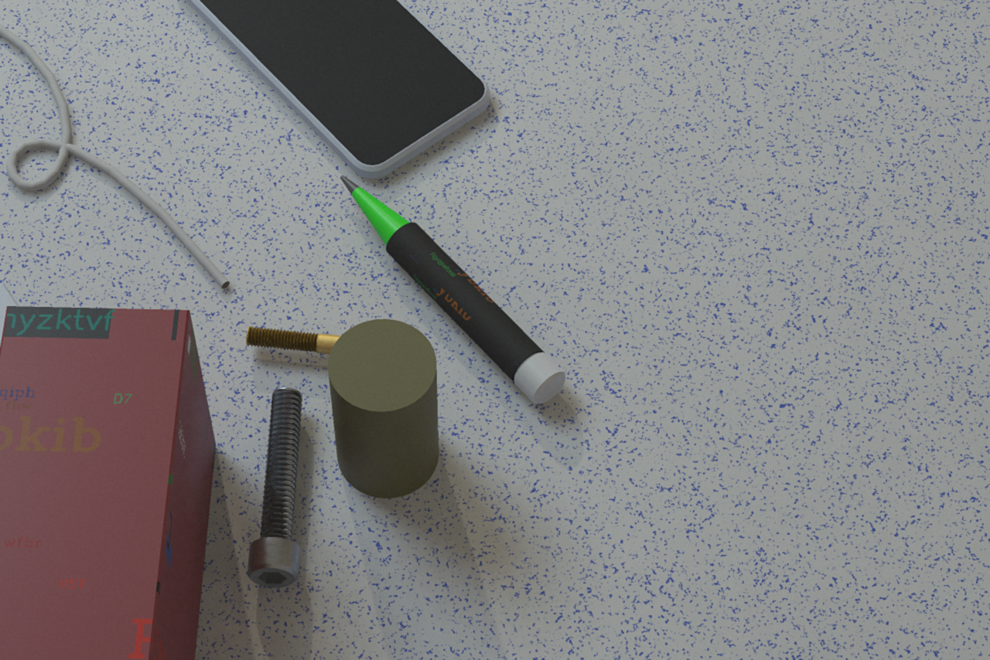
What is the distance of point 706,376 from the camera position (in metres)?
0.87

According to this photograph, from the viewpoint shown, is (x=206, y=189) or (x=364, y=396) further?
(x=206, y=189)

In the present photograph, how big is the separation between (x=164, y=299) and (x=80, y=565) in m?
0.19

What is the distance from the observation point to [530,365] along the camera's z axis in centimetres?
85.6

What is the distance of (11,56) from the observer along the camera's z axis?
3.135 ft

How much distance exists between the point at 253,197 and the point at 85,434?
0.20 metres

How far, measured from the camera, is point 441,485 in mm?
846

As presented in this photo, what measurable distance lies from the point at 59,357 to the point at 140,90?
0.21 metres

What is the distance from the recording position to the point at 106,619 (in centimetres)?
71.1

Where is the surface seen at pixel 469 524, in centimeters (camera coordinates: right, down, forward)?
(-1.0, 7.3, 83.8)

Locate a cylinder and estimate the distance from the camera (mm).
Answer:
[384,407], 790 mm

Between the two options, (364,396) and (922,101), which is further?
(922,101)

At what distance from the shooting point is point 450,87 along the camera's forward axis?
36.93 inches

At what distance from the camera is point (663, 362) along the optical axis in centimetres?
87.6

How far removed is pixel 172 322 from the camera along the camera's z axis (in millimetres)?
771

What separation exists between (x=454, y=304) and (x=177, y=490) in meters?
0.16

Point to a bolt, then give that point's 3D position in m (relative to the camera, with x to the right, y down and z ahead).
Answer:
[278,496], at (-0.080, 0.061, 0.827)

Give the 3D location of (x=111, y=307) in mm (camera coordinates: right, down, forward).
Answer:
(-151, -9, 888)
